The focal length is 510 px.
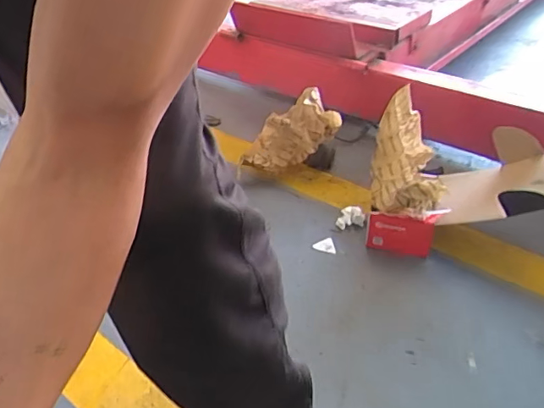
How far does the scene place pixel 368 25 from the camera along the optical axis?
1.340 m

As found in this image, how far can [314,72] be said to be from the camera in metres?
1.448

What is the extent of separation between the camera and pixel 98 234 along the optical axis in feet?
0.965

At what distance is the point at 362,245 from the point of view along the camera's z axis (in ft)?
3.378

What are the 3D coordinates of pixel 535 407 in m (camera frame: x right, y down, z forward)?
(0.364, 0.282, 0.731)

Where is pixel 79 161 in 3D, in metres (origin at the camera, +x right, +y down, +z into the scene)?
(-0.107, -0.024, 0.278)

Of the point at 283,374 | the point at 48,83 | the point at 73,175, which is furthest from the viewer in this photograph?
the point at 283,374

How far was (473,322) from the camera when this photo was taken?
0.907m

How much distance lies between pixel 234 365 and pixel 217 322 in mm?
65

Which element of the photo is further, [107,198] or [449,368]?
[449,368]

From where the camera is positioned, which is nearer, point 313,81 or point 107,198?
point 107,198

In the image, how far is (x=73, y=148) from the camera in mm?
275

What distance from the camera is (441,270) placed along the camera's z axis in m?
1.084

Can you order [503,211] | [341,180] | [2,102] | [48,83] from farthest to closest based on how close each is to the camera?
1. [2,102]
2. [341,180]
3. [503,211]
4. [48,83]

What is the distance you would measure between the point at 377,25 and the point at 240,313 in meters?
1.116

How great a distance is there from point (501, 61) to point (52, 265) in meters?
1.736

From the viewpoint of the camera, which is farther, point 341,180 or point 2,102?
point 2,102

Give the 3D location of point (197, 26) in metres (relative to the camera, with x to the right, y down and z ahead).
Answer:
(-0.038, -0.090, 0.259)

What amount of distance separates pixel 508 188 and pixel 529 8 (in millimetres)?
1280

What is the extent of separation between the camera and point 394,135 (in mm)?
998

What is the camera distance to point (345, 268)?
39.47 inches

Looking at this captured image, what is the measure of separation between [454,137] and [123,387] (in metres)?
0.924

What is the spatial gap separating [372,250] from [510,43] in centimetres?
116.0
